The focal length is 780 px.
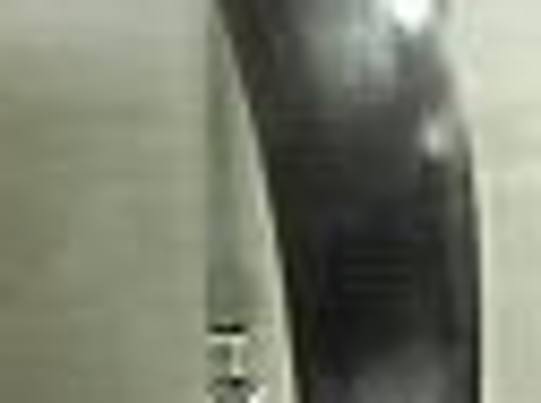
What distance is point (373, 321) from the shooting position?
0.17 metres

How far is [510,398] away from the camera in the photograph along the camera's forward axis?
0.85 meters

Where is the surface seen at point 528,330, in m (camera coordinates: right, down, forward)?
(0.278, 0.140, 0.807)

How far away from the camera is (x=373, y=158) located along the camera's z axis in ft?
0.53

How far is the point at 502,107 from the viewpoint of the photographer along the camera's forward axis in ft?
2.44

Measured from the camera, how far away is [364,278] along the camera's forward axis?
0.17 m

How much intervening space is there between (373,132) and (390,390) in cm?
6.3

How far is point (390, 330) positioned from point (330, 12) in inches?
2.81

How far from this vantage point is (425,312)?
0.17 metres

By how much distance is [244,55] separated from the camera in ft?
0.53

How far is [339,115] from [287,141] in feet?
0.04

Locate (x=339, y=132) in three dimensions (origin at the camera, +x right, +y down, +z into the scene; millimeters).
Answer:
(14, -14, 159)

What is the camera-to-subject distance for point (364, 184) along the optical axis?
6.45 inches

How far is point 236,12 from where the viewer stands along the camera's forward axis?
157 mm

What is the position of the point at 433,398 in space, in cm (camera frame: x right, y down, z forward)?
(4.0, 4.8, 18.4)
